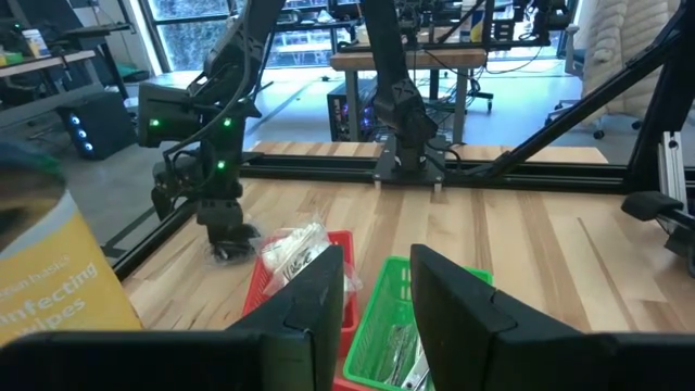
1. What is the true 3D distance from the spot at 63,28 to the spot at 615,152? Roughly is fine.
485 cm
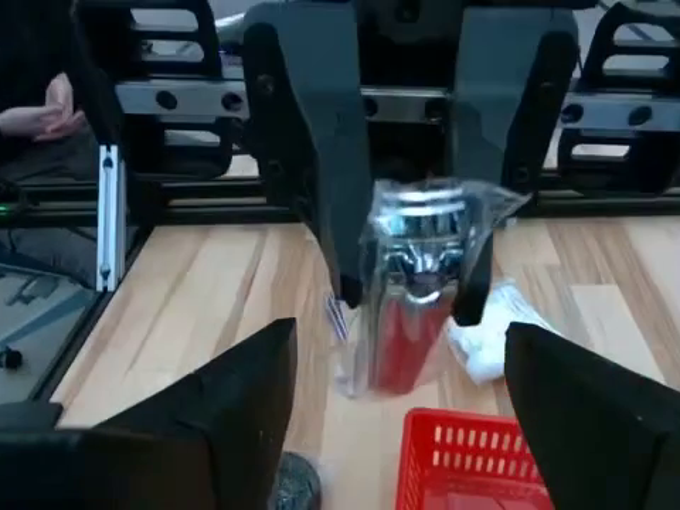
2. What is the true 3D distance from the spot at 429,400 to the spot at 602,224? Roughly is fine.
29 cm
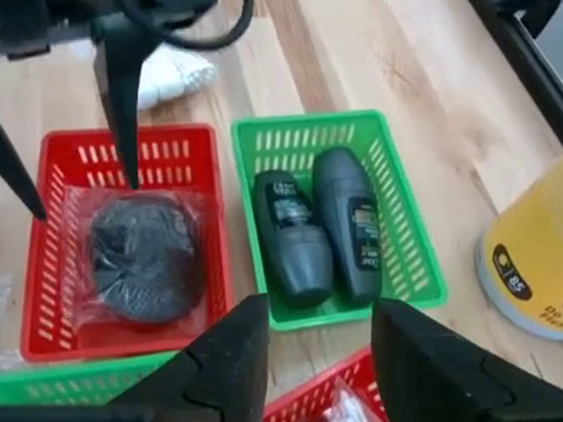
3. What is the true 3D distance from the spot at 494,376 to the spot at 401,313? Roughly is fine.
3 cm
